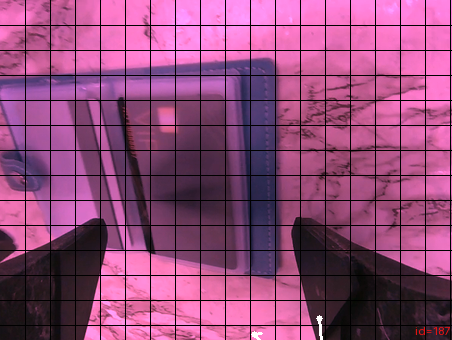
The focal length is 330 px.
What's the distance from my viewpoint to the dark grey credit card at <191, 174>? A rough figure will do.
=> 15 cm
